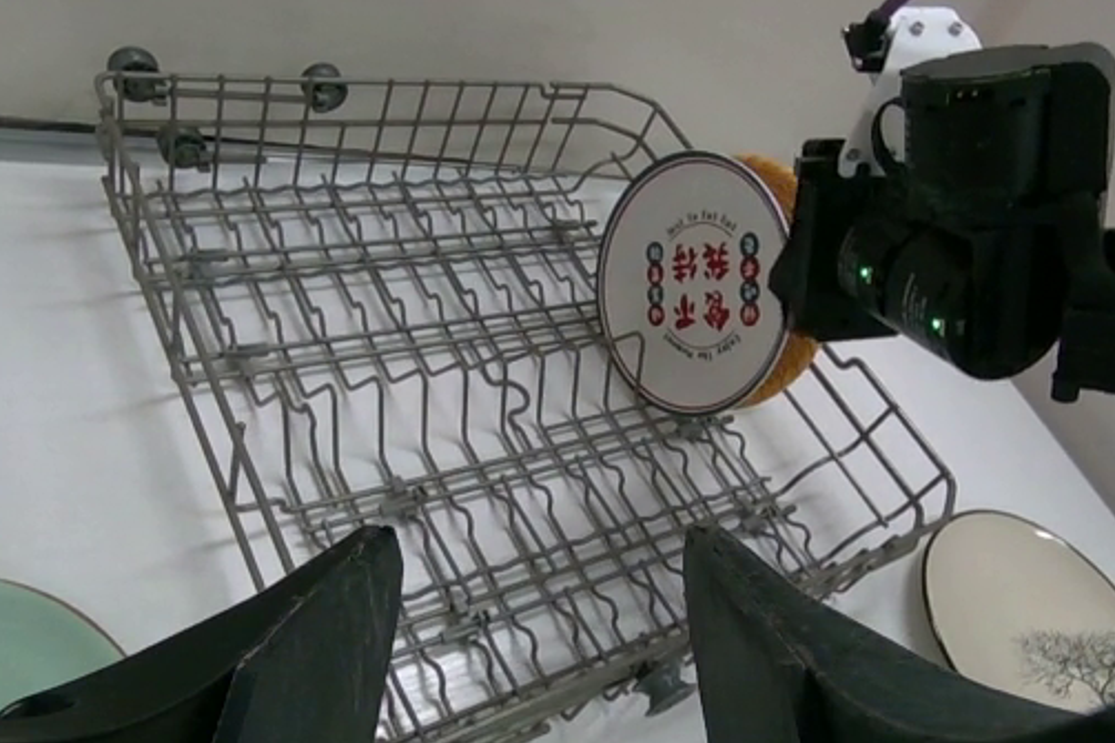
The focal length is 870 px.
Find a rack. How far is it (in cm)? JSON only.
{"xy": [360, 253], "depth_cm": 62.5}
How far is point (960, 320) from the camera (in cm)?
34.9
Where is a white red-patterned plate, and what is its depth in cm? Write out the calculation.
Position in the image: (694, 233)
Endpoints: (691, 151), (691, 413)
Span in the image = 413 − 151 = 262 px
True span ≈ 17.8 cm
Distance = focal length × true span / span in the image = 870 × 17.8 / 262 = 59.1 cm
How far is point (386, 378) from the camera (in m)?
0.566
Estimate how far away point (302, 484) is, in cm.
50.0
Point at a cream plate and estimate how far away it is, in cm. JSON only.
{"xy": [1031, 622], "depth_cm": 64.6}
